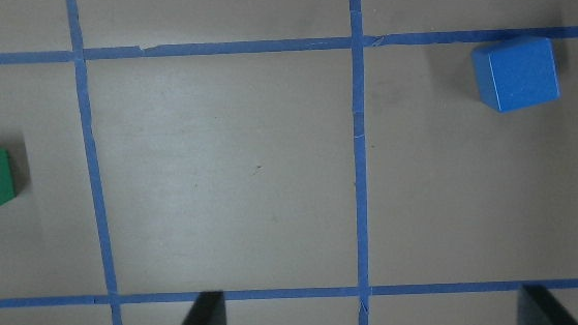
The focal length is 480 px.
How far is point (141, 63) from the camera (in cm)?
42.3
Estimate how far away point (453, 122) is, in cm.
43.1
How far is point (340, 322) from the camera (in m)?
0.474
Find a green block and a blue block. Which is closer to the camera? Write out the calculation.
Green block: pixel (7, 193), depth ≈ 43.8 cm
Blue block: pixel (515, 70), depth ≈ 37.0 cm
Depths: 37.0 < 43.8
Closer: blue block
